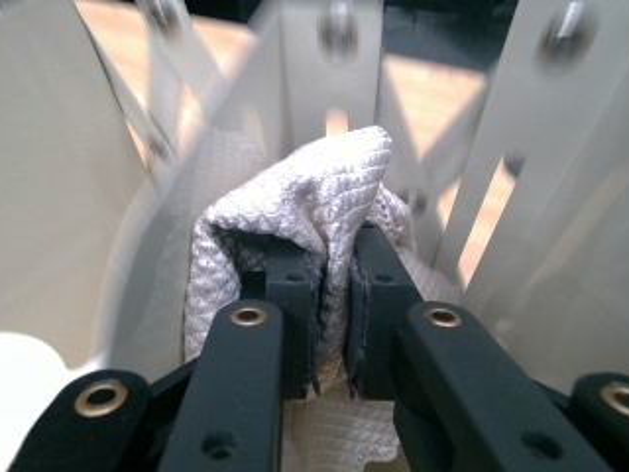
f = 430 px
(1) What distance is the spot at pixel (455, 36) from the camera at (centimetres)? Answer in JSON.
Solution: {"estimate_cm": 157.5}
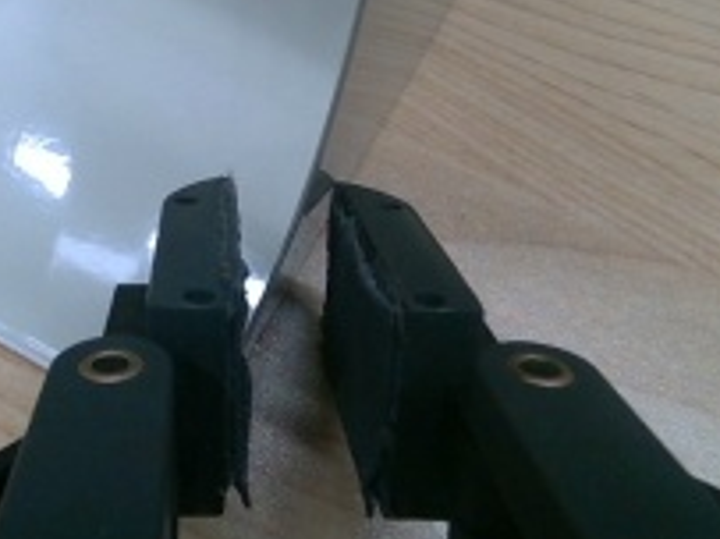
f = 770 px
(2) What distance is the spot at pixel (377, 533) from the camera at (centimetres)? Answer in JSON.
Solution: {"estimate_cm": 10.3}
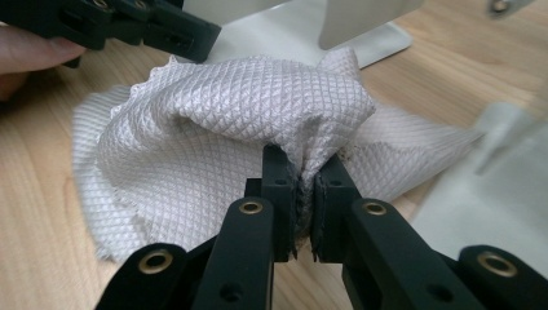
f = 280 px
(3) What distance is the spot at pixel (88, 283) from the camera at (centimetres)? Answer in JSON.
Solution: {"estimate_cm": 11.4}
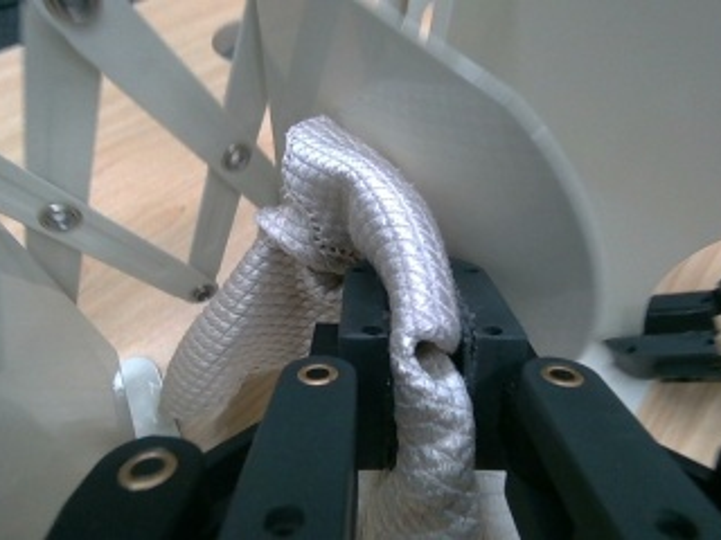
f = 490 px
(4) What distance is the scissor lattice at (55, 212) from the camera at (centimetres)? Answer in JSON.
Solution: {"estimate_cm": 12.7}
